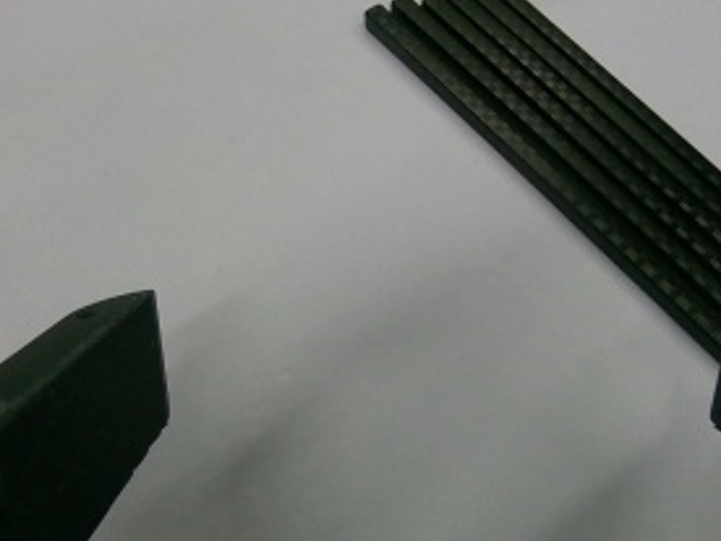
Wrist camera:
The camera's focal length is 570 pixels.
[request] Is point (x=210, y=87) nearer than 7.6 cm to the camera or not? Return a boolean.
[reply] False
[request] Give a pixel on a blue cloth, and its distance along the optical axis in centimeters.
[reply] This photo doesn't show any blue cloth.
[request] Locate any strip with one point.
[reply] (x=604, y=155)
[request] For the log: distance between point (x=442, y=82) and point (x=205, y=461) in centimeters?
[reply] Going straight from point (x=442, y=82) to point (x=205, y=461) covers 10.9 cm.
